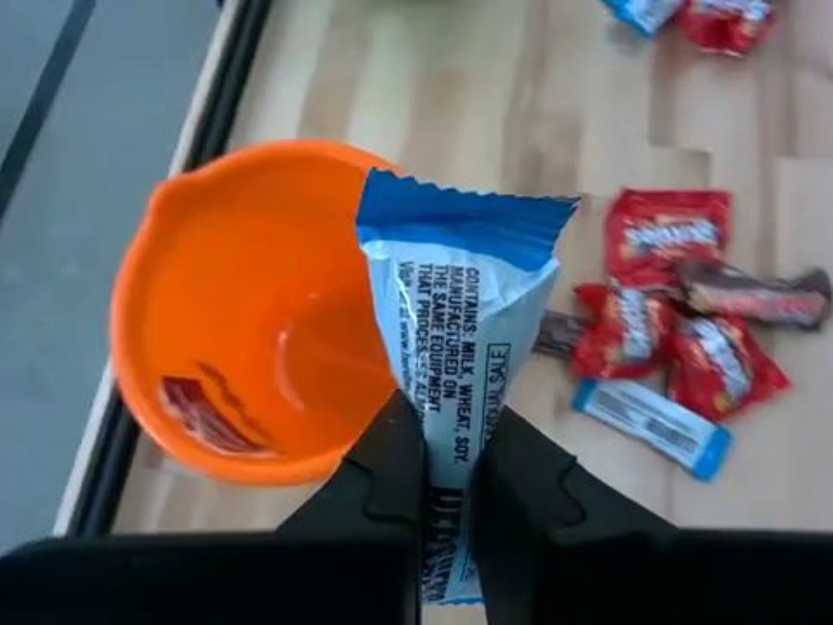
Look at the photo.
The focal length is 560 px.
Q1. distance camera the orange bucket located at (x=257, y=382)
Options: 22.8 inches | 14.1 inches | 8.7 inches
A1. 14.1 inches

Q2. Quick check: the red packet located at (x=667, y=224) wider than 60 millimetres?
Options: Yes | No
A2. Yes

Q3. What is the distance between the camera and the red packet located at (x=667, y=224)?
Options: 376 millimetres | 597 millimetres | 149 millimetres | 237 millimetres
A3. 376 millimetres

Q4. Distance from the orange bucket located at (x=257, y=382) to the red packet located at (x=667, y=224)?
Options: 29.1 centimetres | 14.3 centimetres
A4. 29.1 centimetres

